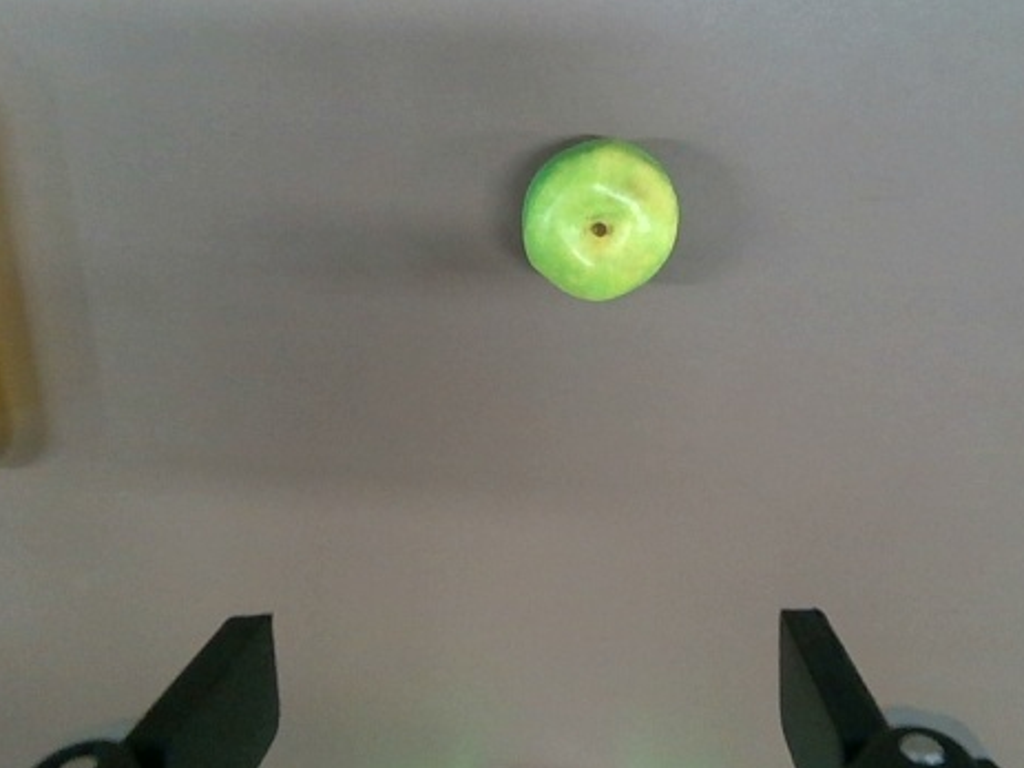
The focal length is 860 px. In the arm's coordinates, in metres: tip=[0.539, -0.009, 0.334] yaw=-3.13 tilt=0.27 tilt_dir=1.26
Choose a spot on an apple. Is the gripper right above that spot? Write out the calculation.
Apple: pixel (602, 202)
Where the gripper would land: (603, 234)
Offset right in the image ≈ -0.001 m
Offset up in the image ≈ 0.016 m
Image right, in the arm's axes = (cos(yaw), sin(yaw)) = (cos(-3.13), sin(-3.13)) = (-1.000, -0.012)
Image up, in the arm's axes = (-sin(yaw), cos(yaw)) = (0.012, -1.000)
Move = offset right × image right + offset up × image up = -0.001 × (-1.000, -0.012) + 0.016 × (0.012, -1.000) = (0.001, -0.016) m
Target = tip + move = (0.539, -0.009) + (0.001, -0.016) = (0.540, -0.025) m
Distance to move = √(0.001² + (-0.016)²) = 0.016 m
Lined up (within 0.02 m)? 0.016 < 0.02, so yes
